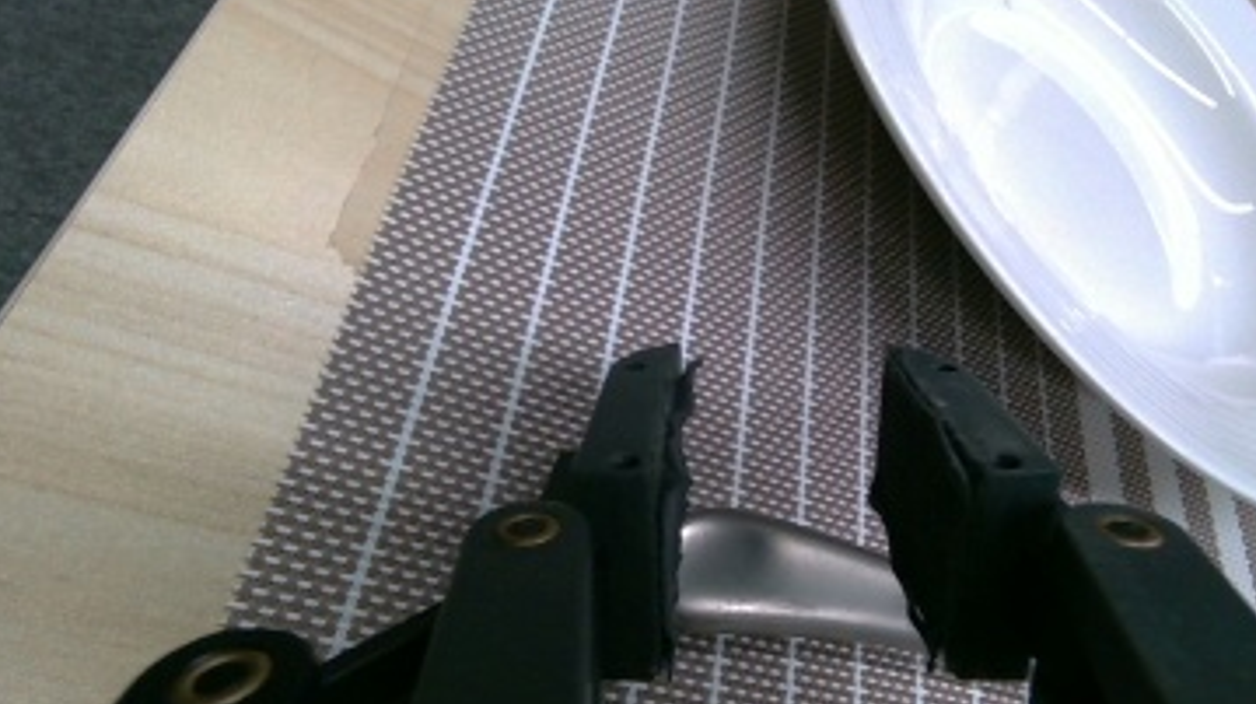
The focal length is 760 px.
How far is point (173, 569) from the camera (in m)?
0.084
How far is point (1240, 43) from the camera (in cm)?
23.9
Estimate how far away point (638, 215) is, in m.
0.136
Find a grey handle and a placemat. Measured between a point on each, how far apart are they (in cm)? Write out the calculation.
Grey handle: at (785, 586), depth ≈ 9.7 cm
Placemat: at (558, 218), depth ≈ 12.7 cm
Offset across the image ≈ 6.4 cm
Depth offset = 12.7 - 9.7 = 3.0 cm
Total distance = √(offset across the image² + depth offset²) = √(6.4² + 3.0²) = 7.1 cm
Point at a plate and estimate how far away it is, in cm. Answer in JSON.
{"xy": [1173, 218], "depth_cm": 22.7}
